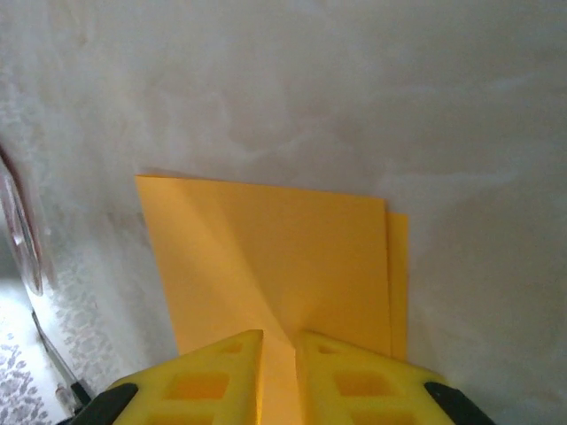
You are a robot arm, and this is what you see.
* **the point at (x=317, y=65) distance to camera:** 0.06 meters.
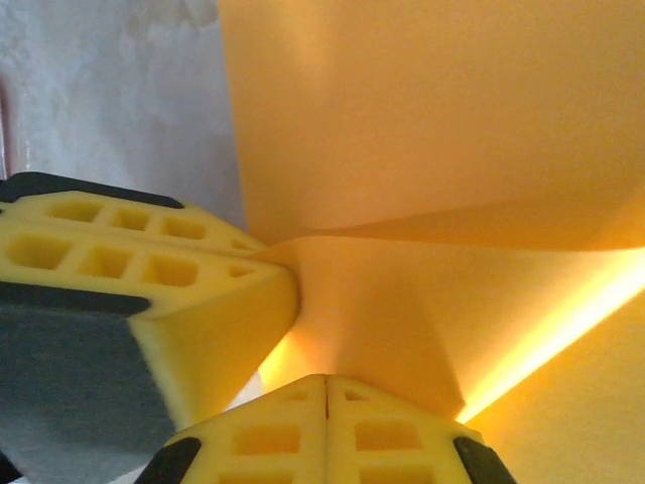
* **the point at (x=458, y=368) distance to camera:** 0.07 meters.
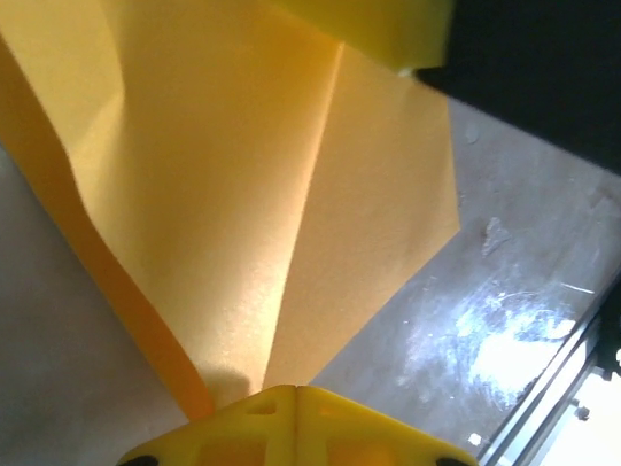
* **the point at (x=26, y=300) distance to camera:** 0.07 meters.
